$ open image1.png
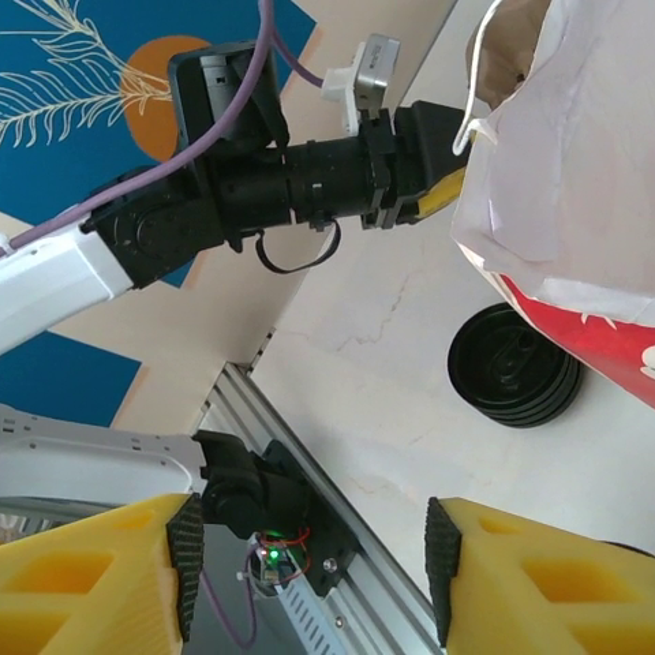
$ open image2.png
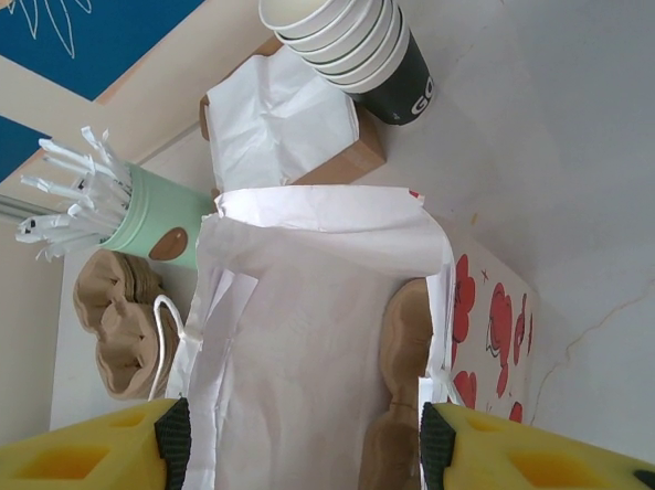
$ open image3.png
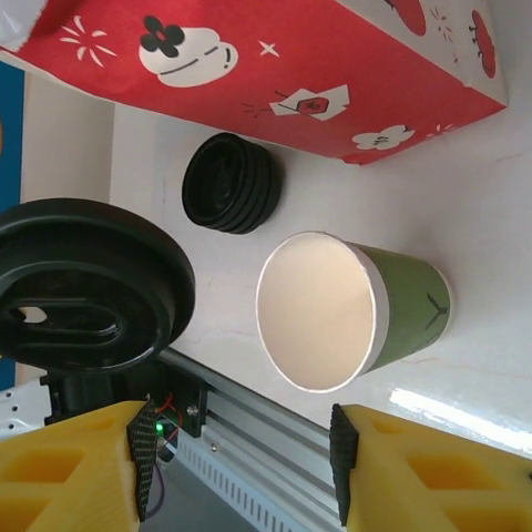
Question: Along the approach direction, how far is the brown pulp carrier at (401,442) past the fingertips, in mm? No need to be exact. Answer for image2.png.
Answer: Approx. 182 mm.

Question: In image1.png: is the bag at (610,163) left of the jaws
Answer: no

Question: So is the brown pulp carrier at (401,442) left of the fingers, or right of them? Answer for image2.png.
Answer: Right, as far as I can tell.

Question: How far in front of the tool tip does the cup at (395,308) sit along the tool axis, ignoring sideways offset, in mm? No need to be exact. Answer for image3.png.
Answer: 121 mm from the fingertips.

